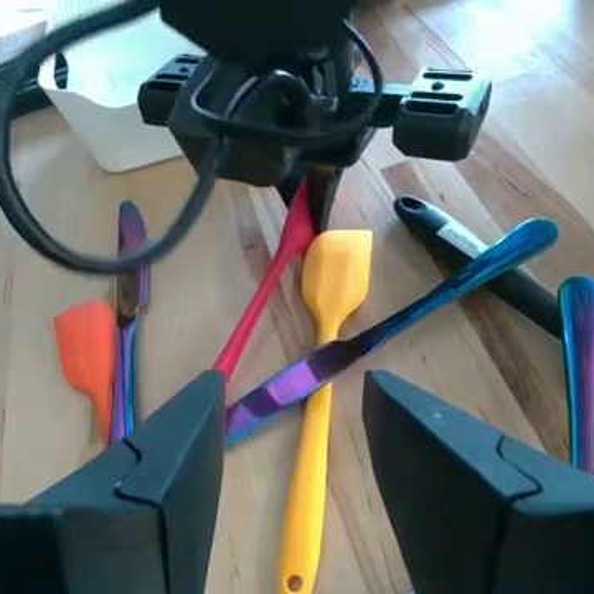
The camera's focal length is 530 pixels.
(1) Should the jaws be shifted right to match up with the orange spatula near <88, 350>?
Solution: nope
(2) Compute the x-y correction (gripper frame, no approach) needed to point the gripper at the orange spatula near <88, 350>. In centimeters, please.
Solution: To center the orange spatula near <88, 350> on the tool axis, the gripper moves 10.8 centimeters left and 8.6 centimeters down.
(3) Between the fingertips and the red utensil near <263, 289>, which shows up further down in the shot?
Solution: In the shot, the fingertips appear further down.
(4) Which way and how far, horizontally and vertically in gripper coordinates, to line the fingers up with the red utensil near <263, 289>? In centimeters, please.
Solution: To line the gripper up with the red utensil near <263, 289> in its own frame, it should move 0.4 centimeters left and 5.1 centimeters down.
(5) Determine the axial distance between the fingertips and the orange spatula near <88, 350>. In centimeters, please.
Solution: Counting only the direction the gripper points, the orange spatula near <88, 350> is ahead of the jaw tips by 18.9 centimeters.
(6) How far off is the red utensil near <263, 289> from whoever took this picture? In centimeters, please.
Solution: In this image, the depth of the red utensil near <263, 289> is roughly 31.6 centimeters.
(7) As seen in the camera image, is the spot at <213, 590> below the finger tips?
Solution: Yep.
